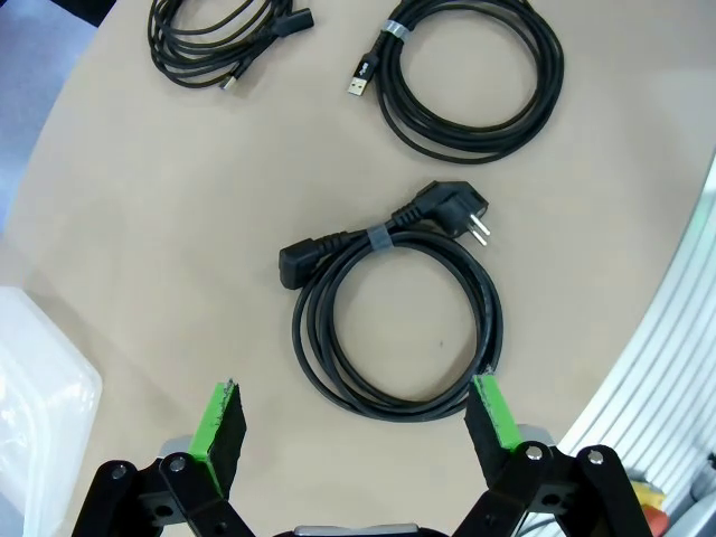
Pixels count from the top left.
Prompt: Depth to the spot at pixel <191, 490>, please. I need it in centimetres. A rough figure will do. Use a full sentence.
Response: As far as I can tell, the spot at pixel <191, 490> is 8 cm from the camera.

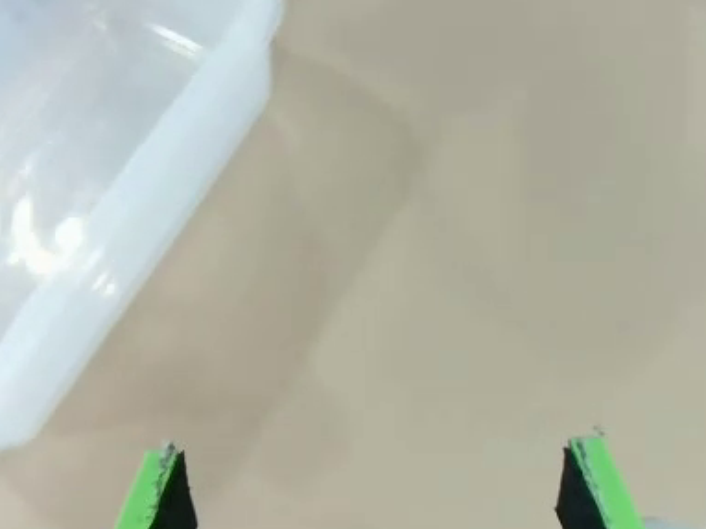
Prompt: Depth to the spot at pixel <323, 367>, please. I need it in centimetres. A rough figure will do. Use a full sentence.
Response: As far as I can tell, the spot at pixel <323, 367> is 38 cm from the camera.

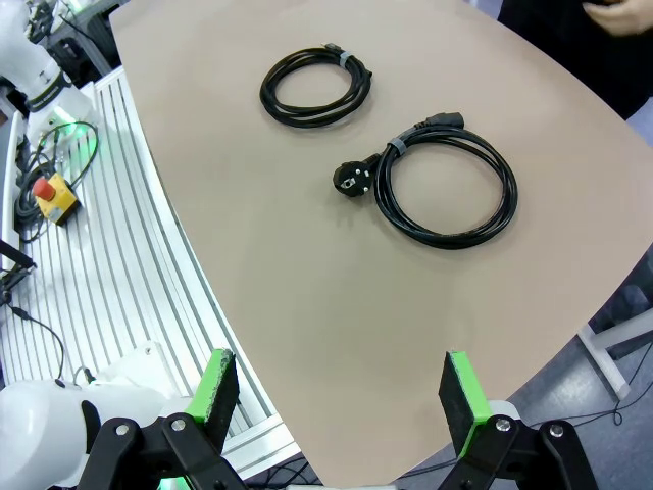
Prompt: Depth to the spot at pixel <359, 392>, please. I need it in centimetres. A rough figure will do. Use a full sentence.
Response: As far as I can tell, the spot at pixel <359, 392> is 31 cm from the camera.

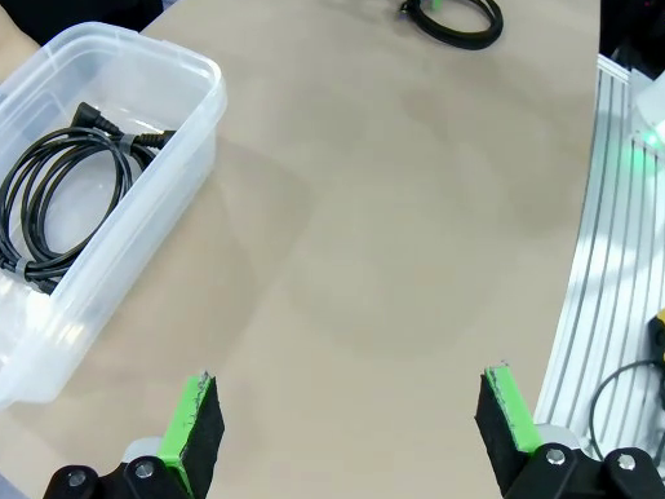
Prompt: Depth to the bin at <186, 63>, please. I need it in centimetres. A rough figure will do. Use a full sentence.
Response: As far as I can tell, the bin at <186, 63> is 37 cm from the camera.

